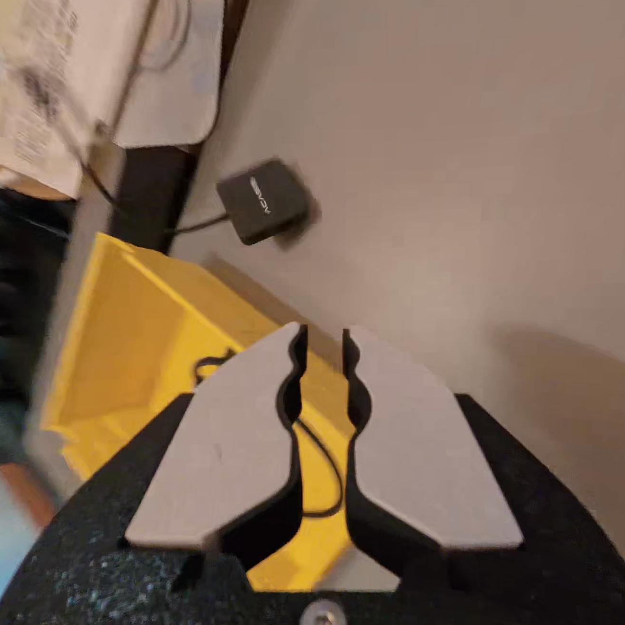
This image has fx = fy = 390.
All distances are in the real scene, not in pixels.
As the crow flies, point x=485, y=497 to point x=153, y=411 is forty-six centimetres.
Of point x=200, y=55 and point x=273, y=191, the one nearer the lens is point x=273, y=191.
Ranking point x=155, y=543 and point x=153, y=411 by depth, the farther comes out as point x=153, y=411.
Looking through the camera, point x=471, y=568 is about five centimetres away.
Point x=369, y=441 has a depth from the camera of eight centimetres.
